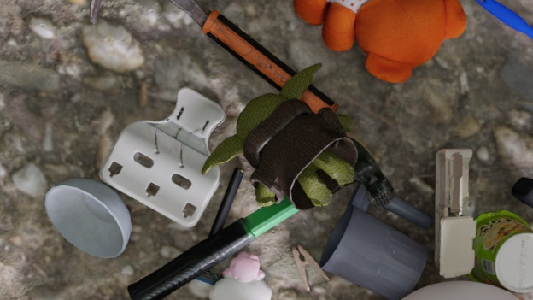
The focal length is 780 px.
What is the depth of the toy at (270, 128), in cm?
85.9
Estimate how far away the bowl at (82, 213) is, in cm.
90.5
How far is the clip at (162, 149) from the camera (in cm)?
91.7
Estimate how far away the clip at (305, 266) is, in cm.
95.5
